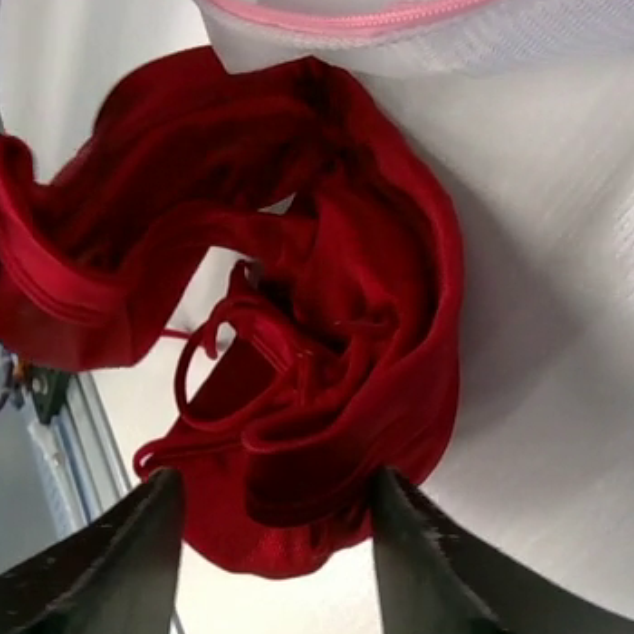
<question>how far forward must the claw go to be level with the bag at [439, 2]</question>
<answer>The forward offset of the bag at [439, 2] from the gripper's fingertips along the tool axis is 6cm.</answer>
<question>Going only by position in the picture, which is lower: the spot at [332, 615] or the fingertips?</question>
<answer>The spot at [332, 615] is lower in the picture.</answer>
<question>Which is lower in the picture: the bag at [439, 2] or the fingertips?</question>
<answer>The fingertips are lower in the picture.</answer>
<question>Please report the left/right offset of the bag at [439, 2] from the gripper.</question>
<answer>Laterally, the bag at [439, 2] lies away from the gripper tips by 3cm to the right.</answer>
